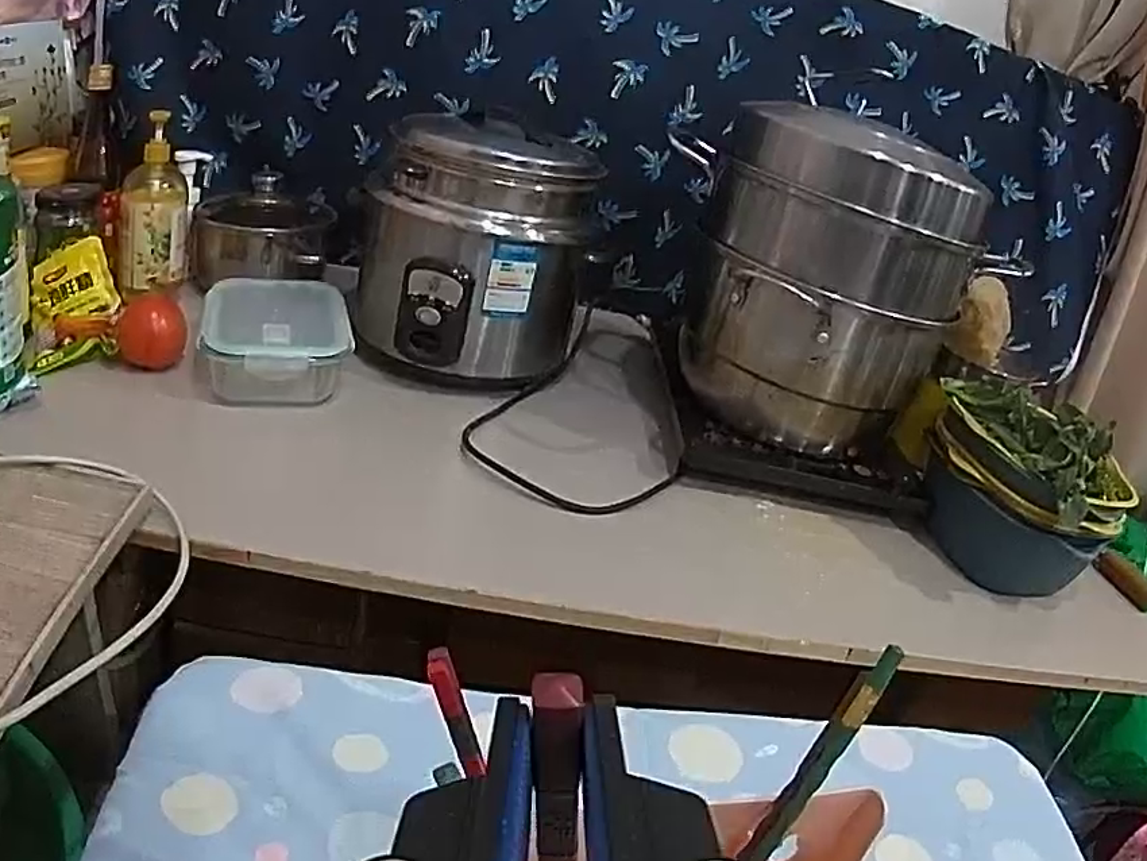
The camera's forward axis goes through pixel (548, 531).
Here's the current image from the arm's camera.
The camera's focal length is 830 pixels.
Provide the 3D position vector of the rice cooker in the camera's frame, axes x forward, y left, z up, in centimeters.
(76.9, 7.2, 24.2)
